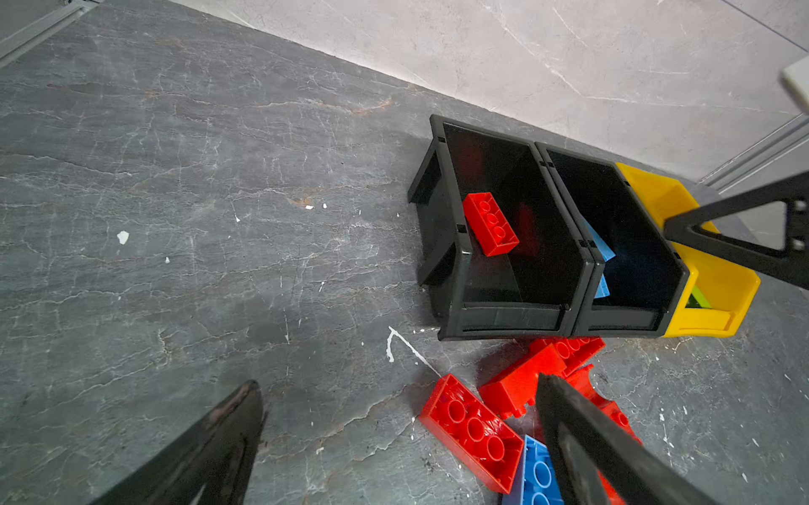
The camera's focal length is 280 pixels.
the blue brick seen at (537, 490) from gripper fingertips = 156 mm
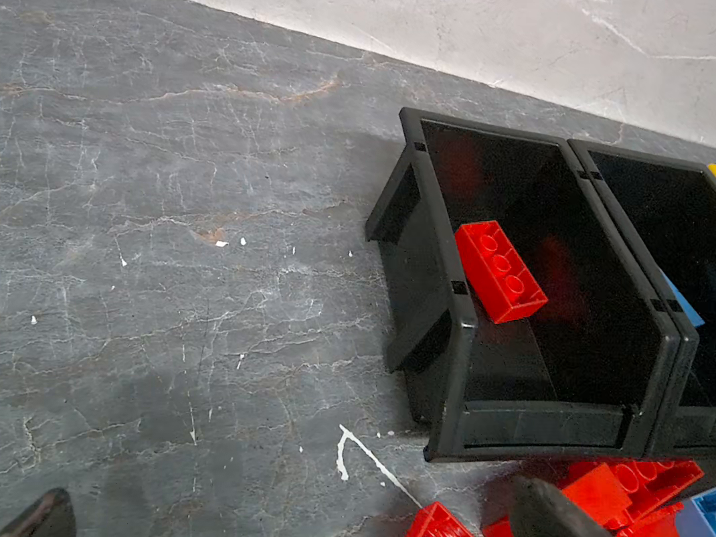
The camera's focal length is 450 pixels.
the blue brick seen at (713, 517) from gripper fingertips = 263 mm
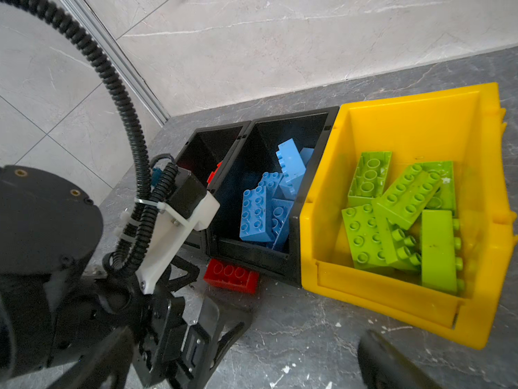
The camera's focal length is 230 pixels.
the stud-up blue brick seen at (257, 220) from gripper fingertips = 163 mm
